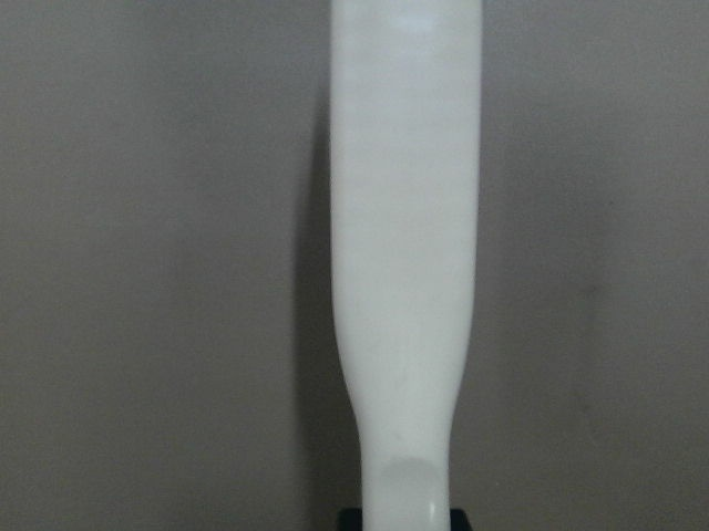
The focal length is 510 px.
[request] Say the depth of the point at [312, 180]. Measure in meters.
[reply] 0.246m.
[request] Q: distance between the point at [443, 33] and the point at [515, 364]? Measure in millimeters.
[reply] 177mm.
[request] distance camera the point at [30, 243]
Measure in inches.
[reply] 10.1in.
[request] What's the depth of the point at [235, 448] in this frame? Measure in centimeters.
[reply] 25.6cm.
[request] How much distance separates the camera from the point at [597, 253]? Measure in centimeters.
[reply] 24.2cm.
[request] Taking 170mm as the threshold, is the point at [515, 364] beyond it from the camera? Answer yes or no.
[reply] Yes.
